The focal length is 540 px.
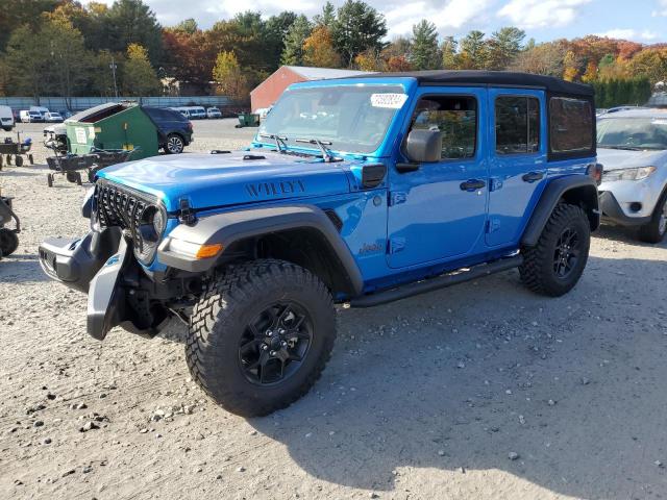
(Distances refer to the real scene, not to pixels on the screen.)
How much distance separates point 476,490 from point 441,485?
17 centimetres

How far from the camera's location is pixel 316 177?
3.33 metres

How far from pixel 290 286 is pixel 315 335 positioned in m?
0.40

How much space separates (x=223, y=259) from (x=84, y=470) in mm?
1317

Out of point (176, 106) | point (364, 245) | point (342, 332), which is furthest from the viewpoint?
point (176, 106)

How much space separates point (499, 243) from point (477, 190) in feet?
2.17

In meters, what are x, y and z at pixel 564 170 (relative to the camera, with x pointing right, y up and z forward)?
(2.16, 0.75, 5.08)

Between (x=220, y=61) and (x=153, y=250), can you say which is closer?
(x=153, y=250)

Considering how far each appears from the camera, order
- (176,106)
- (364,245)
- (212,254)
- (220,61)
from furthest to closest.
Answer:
(220,61) → (176,106) → (364,245) → (212,254)

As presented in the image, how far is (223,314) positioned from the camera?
9.53 feet

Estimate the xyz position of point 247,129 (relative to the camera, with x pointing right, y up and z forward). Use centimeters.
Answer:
(-613, 858, 3872)

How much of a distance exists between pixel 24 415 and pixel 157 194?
156 cm

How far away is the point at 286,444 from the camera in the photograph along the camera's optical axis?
2998 millimetres

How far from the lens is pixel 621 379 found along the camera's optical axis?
3.75 meters

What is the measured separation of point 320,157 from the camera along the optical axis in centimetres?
377

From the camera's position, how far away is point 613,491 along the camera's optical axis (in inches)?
105

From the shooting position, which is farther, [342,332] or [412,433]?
[342,332]

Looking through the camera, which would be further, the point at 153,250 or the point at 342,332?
the point at 342,332

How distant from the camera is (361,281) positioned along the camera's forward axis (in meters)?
3.52

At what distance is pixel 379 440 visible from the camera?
3.04 m

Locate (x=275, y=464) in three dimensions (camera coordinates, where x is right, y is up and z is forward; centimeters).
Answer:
(-30, -112, 283)

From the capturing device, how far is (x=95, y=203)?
3676 millimetres

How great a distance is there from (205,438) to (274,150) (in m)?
2.18
